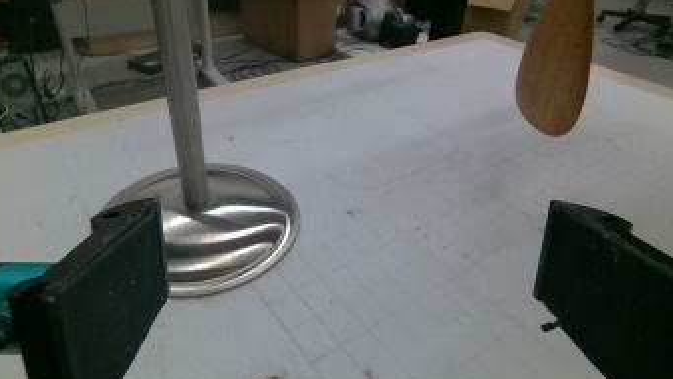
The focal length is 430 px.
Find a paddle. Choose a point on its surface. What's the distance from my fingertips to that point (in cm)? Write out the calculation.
Where the fingertips would meet: at (345, 226), depth ≈ 11.4 cm
Paddle: at (550, 84), depth ≈ 30.7 cm
Forward = object depth − fingertip depth = 30.7 − 11.4 = 19.3 cm
Right of the fingertips ≈ 16.4 cm
Down from the fingertips ≈ -8.9 cm
Total distance = √(forward² + right² + down²) = √(19.3² + 16.4² + (-8.9)²) = 26.8 cm
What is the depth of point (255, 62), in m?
2.282
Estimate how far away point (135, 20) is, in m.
1.943
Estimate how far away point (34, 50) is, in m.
2.268
